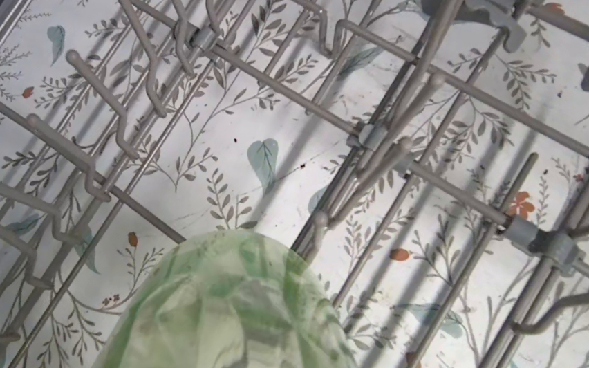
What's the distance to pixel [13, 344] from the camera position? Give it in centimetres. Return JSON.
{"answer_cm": 25.2}
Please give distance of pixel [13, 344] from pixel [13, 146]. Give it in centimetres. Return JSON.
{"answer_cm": 11.8}
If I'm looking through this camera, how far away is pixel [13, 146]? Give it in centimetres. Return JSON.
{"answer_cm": 28.1}
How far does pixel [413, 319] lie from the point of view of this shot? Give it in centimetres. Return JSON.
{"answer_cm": 25.0}
